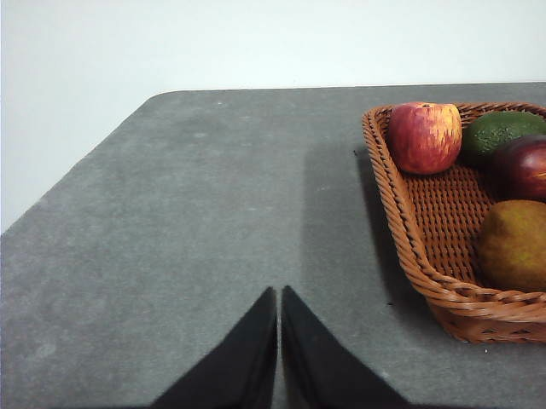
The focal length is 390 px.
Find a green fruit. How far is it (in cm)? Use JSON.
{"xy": [496, 128], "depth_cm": 37.2}
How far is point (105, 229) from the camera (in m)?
0.357
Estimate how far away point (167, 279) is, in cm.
29.9
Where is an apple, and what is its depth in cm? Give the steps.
Position in the image: (425, 129)
Edges: (421, 174), (427, 102)
Size in the image = sqrt((427 - 421)^2 + (174 - 102)^2) = 72 px
Actual size ≈ 6.9 cm
Depth = focal length * actual size / size in the image = 390 * 6.9 / 72 = 37.4 cm
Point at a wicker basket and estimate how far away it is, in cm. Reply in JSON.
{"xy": [437, 212], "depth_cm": 34.2}
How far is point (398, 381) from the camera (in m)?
0.223
